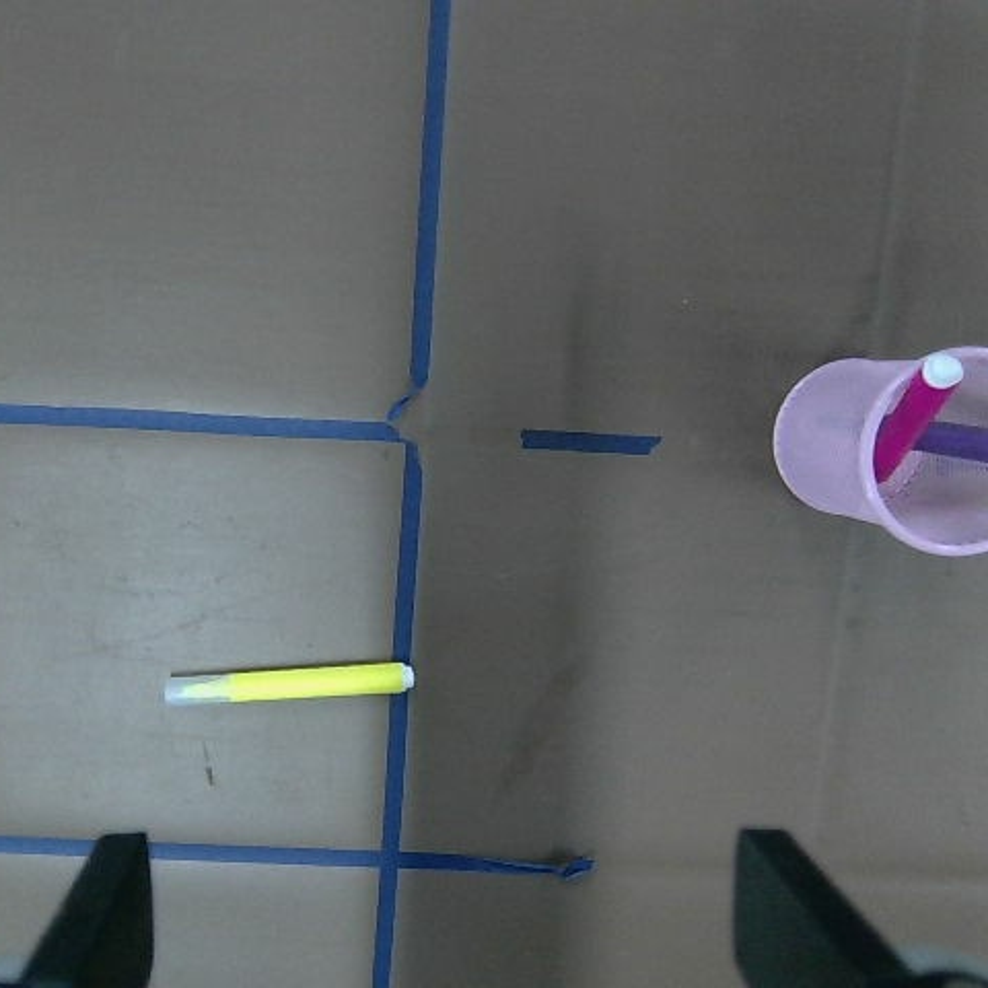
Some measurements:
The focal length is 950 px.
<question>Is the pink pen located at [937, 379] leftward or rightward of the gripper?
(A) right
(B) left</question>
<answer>A</answer>
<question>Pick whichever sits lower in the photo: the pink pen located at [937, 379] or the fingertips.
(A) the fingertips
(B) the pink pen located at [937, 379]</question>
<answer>A</answer>
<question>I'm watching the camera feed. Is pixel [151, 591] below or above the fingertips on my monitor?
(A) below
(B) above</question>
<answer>B</answer>
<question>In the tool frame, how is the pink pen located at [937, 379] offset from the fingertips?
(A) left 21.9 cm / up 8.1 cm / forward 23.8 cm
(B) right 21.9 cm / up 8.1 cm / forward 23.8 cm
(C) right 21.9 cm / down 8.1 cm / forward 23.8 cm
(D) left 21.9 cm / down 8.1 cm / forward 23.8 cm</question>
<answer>B</answer>
